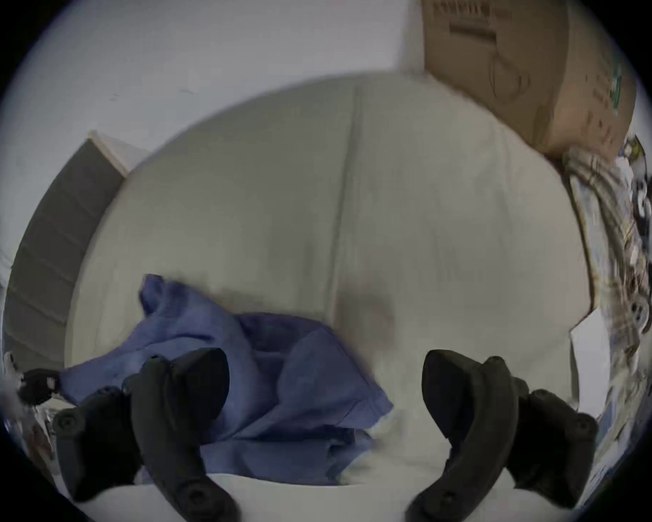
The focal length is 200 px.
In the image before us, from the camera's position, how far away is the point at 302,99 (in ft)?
1.33

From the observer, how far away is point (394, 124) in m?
0.27

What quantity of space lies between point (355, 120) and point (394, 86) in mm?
239

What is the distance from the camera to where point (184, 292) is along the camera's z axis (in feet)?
0.59

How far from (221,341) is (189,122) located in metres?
0.93

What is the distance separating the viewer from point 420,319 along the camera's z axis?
0.14 meters

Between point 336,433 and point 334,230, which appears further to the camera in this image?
point 334,230

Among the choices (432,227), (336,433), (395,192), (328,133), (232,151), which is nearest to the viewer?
(336,433)

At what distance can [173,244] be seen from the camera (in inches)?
9.85

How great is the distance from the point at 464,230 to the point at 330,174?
166 mm

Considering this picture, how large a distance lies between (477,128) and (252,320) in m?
0.44

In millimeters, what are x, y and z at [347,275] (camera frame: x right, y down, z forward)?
(19, 13, 174)

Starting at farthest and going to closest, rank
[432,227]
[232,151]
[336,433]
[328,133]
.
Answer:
1. [232,151]
2. [328,133]
3. [432,227]
4. [336,433]

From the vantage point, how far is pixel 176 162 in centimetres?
41.7

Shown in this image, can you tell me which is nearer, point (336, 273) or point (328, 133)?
point (336, 273)

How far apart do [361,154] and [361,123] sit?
95mm

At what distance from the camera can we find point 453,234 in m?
0.17

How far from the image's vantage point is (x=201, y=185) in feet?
1.00

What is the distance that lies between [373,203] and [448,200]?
3.33 inches

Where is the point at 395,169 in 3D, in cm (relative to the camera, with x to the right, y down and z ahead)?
(8.4, -11.1, 22.2)

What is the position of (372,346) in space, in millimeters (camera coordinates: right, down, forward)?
(36, 65, 144)

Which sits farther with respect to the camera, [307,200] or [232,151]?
[232,151]

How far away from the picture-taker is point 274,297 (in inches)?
7.03
